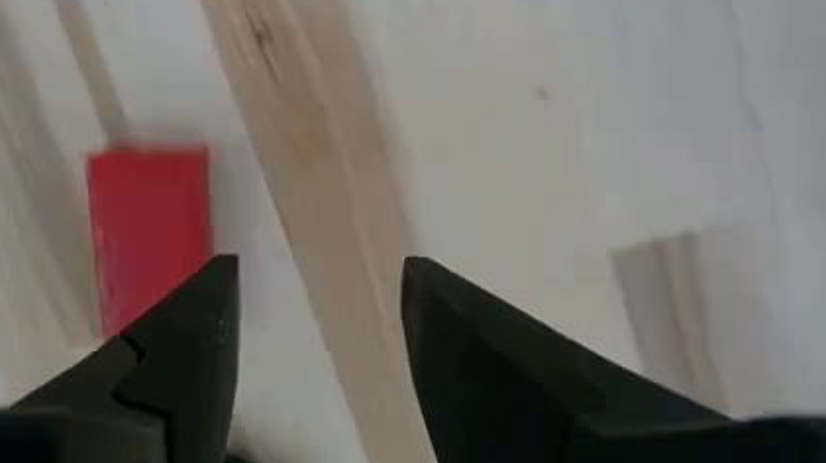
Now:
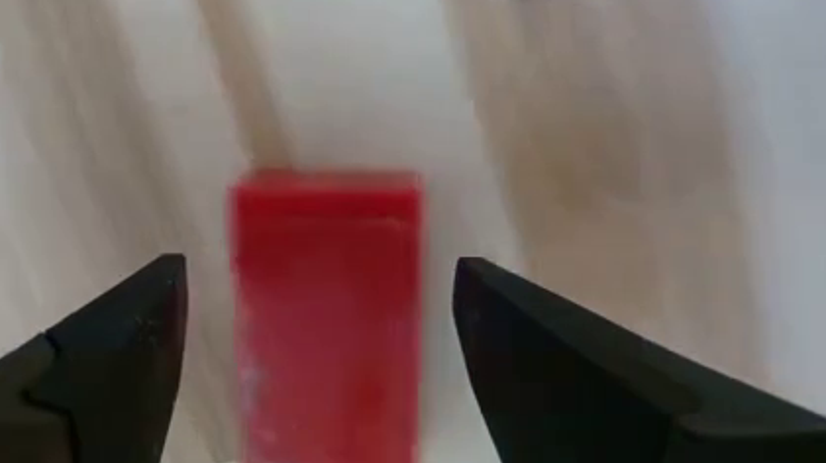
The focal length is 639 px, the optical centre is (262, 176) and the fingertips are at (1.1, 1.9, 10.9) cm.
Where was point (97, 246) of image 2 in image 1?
[15, 199]
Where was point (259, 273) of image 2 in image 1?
[104, 206]
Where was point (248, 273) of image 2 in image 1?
[97, 206]
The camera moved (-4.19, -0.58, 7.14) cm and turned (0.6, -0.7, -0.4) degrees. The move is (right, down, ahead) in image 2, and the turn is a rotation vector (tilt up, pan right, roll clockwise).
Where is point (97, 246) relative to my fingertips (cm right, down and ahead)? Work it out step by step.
Same point in image 1: (15, 199)
Lens distortion: small
Corrected for the turn = (15, 199) rotated by (-0.6, 0.7, 0.4) degrees = (24, 204)
Parallax in x = 24 − 97 = -73 px
Pixels from centre = 24 − 262 = -238 px
Depth = (focal length × move right − pixels from centre × move ahead) ÷ parallax = (639 × (-4.19) − (-238) × 7.14) ÷ (-73) = (-2677.41 − (-1699.32)) ÷ (-73) = -978.09 ÷ (-73) = 13.4 cm
Right of the camera = (x − centre x) × depth ÷ focal length = (97 − 262) × 13.4 ÷ 639 = -3.5 cm
Down from the camera = (y − centre y) × depth ÷ focal length = (246 − 176) × 13.4 ÷ 639 = 1.5 cm
From the fingertips = (right, down, depth) − fingertips = (-3.5, 1.5, 13.4) − (1.1, 1.9, 10.9) = (-4.6, -0.4, 2.5) cm
Would the fingertips close on that exact spot? no
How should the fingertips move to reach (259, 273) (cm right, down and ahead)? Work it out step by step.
Same point in image 1: (104, 206)
Lens distortion: small
Corrected for the turn = (104, 206) rotated by (-0.6, 0.7, 0.4) degrees = (112, 212)
Parallax in x = 112 − 259 = -147 px
Pixels from centre = 112 − 262 = -150 px
Depth = (focal length × move right − pixels from centre × move ahead) ÷ parallax = (639 × (-4.19) − (-150) × 7.14) ÷ (-147) = (-2677.41 − (-1071)) ÷ (-147) = -1606.41 ÷ (-147) = 10.9 cm
Right of the camera = (x − centre x) × depth ÷ focal length = (259 − 262) × 10.9 ÷ 639 = -0.1 cm
Down from the camera = (y − centre y) × depth ÷ focal length = (273 − 176) × 10.9 ÷ 639 = 1.7 cm
From the fingertips = (right, down, depth) − fingertips = (-0.1, 1.7, 10.9) − (1.1, 1.9, 10.9) = (-1.2, -0.2, 0.0) cm
Would the fingertips close on that exact spot? yes
